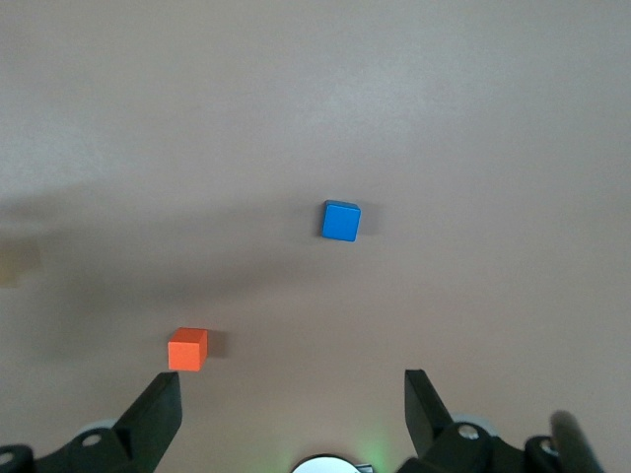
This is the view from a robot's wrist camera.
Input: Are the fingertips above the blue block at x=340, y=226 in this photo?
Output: No.
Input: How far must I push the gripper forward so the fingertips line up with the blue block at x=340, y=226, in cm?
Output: Approx. 40.0cm.
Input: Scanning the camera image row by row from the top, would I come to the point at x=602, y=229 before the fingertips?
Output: Yes.
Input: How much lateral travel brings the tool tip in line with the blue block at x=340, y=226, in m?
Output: Something like 0.048m to the right.
